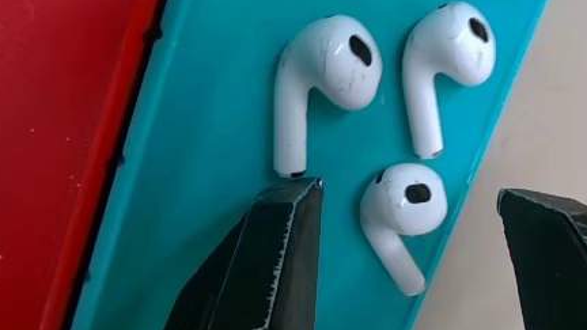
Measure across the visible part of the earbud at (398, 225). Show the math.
Physical size ~ 1.3 cm
Edges: (360, 214), (424, 233)
Size in pixels = sqrt((424 - 360)**2 + (233 - 214)**2) = 67 px
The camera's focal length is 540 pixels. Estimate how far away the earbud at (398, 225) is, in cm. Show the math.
Distance from the camera = focal length * physical size / size in pixels = 540 * 1.3 / 67 = 10.5 cm
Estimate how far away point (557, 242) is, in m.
0.082
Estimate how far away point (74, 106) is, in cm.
8.0
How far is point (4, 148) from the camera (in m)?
0.079
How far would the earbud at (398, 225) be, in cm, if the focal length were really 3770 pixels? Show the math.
Distance from the camera = focal length * physical size / size in pixels = 3770 * 1.3 / 67 = 73.1 cm
